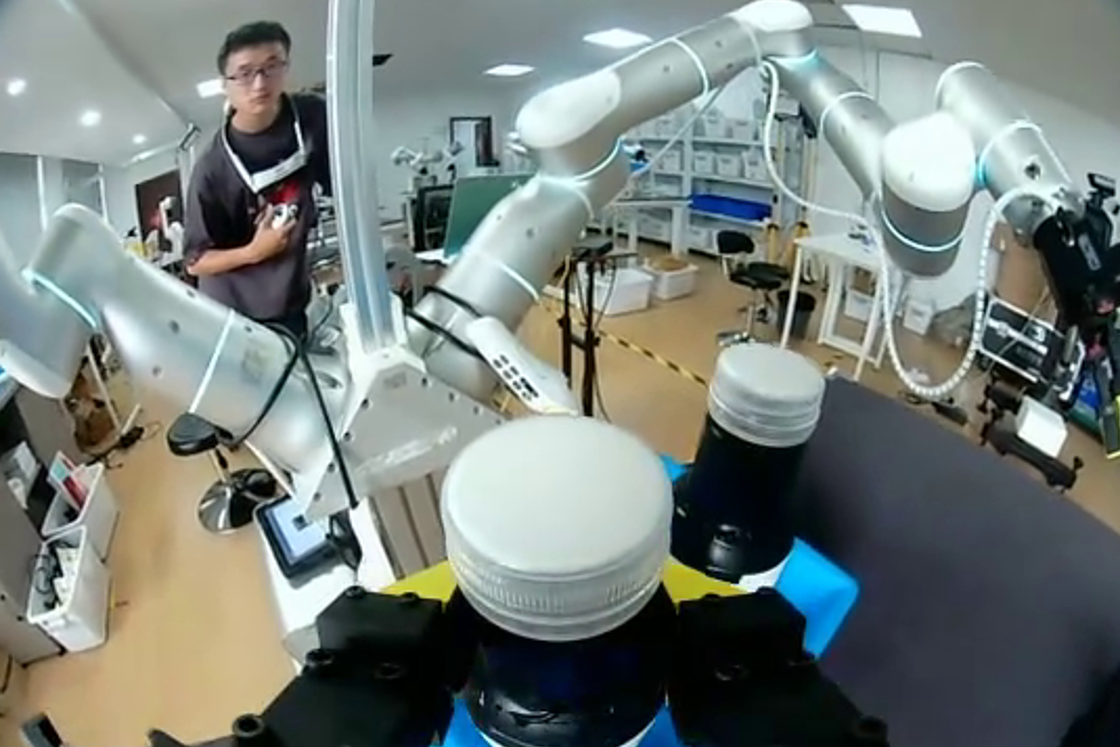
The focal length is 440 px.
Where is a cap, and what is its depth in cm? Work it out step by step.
Location: (555, 503)
Opposite edges: (444, 529), (668, 529)
Span in the image = 668 - 444 = 224 px
Actual span ~ 3.9 cm
Distance from the camera = focal length * actual span / span in the image = 440 * 3.9 / 224 = 7.7 cm
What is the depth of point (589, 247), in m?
1.201
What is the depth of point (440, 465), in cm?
50.8
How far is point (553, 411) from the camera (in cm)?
50.6
